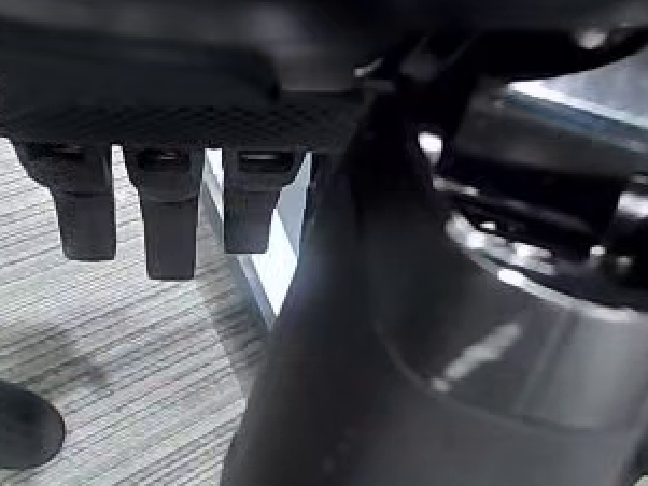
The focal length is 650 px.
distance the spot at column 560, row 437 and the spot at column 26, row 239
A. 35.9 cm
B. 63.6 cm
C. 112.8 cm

B. 63.6 cm

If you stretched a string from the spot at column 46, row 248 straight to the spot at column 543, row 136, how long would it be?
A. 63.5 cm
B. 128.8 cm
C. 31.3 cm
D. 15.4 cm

A. 63.5 cm

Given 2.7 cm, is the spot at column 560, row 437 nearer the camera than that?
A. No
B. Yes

A. No

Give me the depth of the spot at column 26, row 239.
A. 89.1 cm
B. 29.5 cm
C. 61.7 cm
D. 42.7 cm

C. 61.7 cm

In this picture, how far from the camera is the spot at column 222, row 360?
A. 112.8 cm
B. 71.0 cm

B. 71.0 cm

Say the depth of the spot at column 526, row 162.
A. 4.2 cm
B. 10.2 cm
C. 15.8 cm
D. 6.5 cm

D. 6.5 cm

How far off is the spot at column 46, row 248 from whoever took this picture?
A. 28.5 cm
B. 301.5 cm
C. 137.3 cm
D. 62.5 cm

D. 62.5 cm

